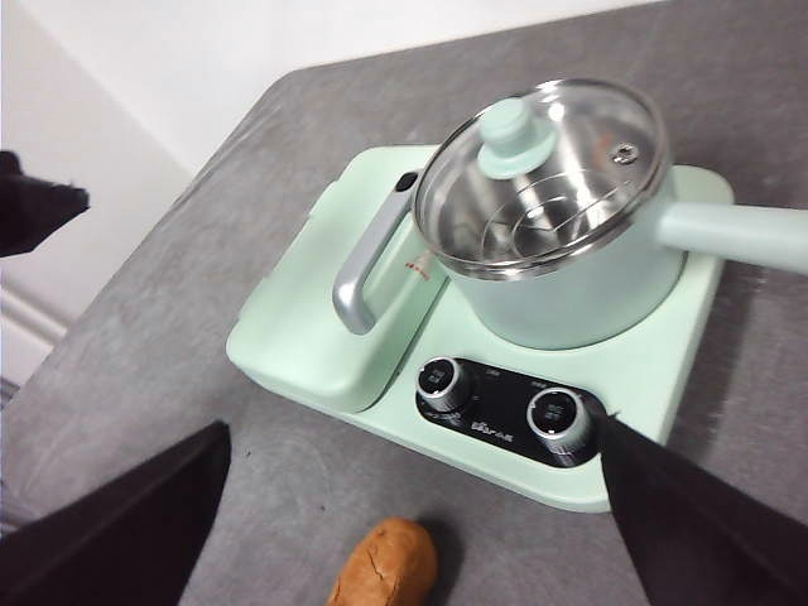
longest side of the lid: 150 millimeters
